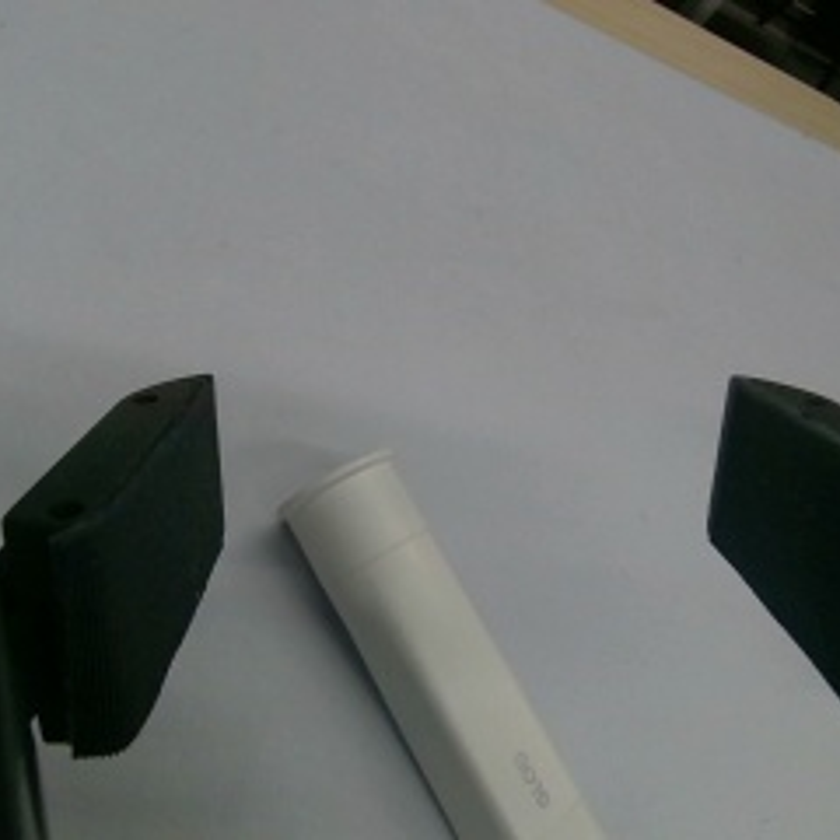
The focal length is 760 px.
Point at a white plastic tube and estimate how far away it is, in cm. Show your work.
Location: (449, 687)
Edges: (385, 700), (492, 640)
Size in the image = √((492 - 385)² + (700 - 640)²) = 123 px
Physical size ≈ 2.4 cm
Distance = focal length × physical size / size in the image = 760 × 2.4 / 123 = 14.8 cm
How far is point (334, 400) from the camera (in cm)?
18.6
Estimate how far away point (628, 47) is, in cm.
33.8
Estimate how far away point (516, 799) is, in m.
0.14
